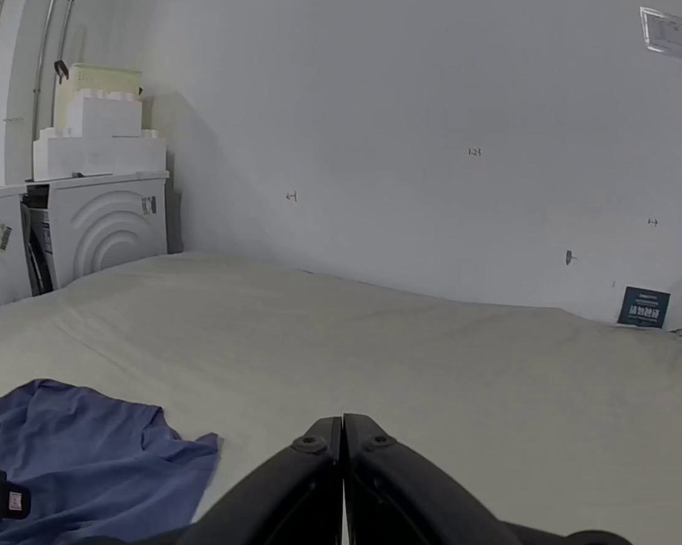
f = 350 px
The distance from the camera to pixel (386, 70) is 103.2 cm.
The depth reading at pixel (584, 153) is 84.5 cm.
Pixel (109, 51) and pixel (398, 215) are 208.2 cm apart.
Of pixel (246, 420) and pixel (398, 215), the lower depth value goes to pixel (246, 420).
